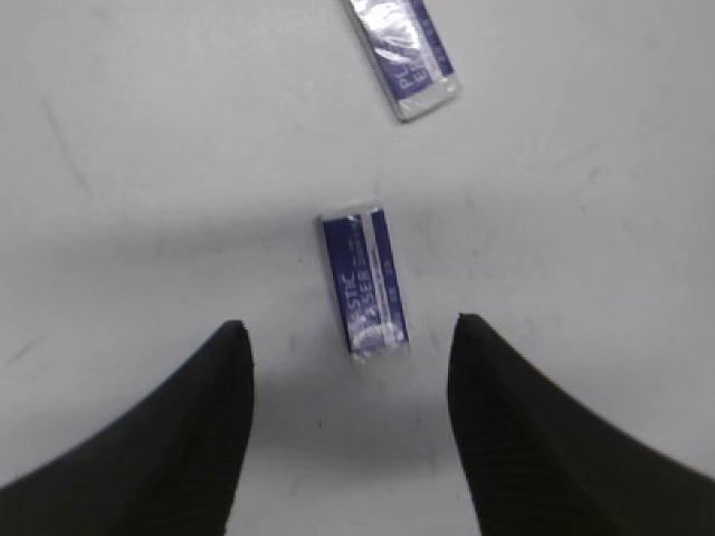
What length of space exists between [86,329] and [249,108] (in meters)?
0.08

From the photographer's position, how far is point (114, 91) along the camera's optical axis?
0.510ft

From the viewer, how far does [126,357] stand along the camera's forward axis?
168 mm

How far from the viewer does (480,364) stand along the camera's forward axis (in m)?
0.10

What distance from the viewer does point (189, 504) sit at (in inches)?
3.08

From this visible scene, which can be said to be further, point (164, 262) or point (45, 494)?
point (164, 262)

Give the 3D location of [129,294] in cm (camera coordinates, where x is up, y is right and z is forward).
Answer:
(-1.4, -6.9, 16.5)

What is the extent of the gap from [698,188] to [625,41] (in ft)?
0.17

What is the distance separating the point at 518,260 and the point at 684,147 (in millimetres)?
61

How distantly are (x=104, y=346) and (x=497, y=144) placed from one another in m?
0.13

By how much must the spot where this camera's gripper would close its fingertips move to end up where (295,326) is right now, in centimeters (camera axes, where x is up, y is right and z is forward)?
(0.1, -1.9, 4.9)

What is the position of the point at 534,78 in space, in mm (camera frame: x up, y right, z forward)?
(50, 52, 163)

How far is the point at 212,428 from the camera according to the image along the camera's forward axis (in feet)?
0.30

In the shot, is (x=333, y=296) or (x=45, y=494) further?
(x=333, y=296)

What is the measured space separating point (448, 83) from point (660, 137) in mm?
68

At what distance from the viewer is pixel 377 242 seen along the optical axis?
0.520ft

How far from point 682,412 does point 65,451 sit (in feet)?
0.66

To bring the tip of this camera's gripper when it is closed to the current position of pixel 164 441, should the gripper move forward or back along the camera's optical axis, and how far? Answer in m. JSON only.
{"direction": "back", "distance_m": 0.047}

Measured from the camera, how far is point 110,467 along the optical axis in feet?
0.22

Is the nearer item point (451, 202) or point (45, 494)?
point (45, 494)

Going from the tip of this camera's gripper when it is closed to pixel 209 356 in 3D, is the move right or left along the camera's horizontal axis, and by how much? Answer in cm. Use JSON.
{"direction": "left", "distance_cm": 2.6}

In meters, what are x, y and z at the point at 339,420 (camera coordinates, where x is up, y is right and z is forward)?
(-0.056, -0.007, 0.177)

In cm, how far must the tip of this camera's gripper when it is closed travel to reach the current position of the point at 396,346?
5.2

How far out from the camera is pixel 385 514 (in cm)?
18.4

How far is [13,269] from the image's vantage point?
16.2 cm
